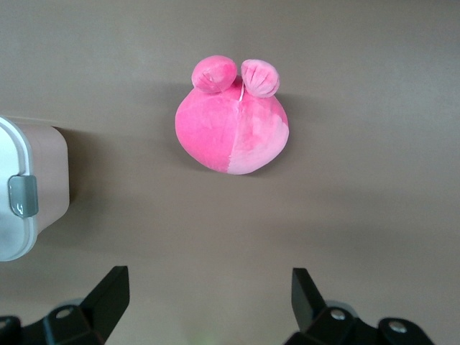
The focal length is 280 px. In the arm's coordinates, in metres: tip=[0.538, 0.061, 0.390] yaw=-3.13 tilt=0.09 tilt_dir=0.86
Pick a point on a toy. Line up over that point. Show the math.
Toy: at (231, 132)
Spot straight below the gripper: (236, 167)
Gap right in the picture ≈ -0.001 m
Gap up in the picture ≈ 0.073 m
Picture right, in the arm's axes = (cos(yaw), sin(yaw)) = (cos(-3.13), sin(-3.13)) = (-1.000, -0.012)
Picture up, in the arm's axes = (-sin(yaw), cos(yaw)) = (0.012, -1.000)
Move = gap right × picture right + gap up × picture up = -0.001 × (-1.000, -0.012) + 0.073 × (0.012, -1.000) = (0.002, -0.073) m
Goal = tip + move = (0.538, 0.061) + (0.002, -0.073) = (0.540, -0.012) m
Distance to move = √(0.002² + (-0.073)²) = 0.073 m
Lined up to begin with (within 0.02 m)? 0.073 ≥ 0.02, so no
